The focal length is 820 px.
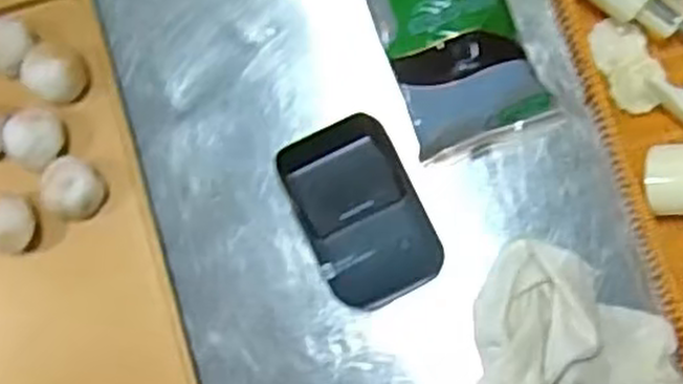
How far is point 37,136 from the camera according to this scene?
639 millimetres

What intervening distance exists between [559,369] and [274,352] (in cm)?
21.1

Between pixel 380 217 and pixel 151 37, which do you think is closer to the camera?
pixel 380 217

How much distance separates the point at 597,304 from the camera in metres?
0.582

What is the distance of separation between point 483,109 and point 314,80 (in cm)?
13.1

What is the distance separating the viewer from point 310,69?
2.095 ft

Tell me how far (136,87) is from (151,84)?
12mm

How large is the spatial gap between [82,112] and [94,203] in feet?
0.238

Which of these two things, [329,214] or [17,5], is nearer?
[329,214]

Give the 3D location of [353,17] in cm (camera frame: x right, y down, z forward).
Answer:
(1.1, -13.3, 63.4)

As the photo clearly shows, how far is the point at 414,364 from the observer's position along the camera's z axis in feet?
1.985

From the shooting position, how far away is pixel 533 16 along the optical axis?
62.1 cm

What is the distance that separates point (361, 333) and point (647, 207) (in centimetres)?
22.8

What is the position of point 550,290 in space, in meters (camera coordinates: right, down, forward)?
(0.151, 0.071, 0.579)

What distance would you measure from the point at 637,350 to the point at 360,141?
254 mm

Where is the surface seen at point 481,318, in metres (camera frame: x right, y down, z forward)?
(0.102, 0.092, 0.590)

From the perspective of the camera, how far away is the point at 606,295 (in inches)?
23.25

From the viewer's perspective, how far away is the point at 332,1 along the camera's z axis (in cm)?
64.1

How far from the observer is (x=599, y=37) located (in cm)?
60.1

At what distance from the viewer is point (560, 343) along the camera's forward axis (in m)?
0.565
